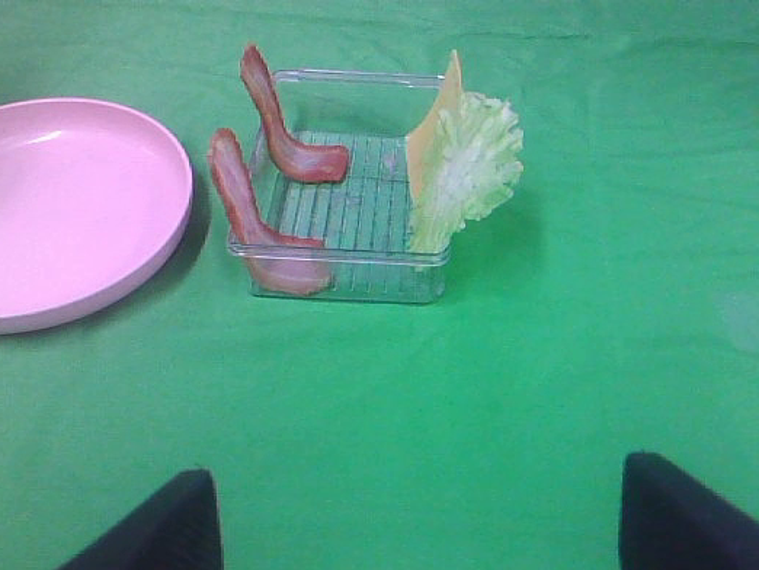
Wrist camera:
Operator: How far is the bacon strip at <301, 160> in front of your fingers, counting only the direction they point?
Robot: 440 mm
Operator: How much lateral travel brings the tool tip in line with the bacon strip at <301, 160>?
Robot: left 69 mm
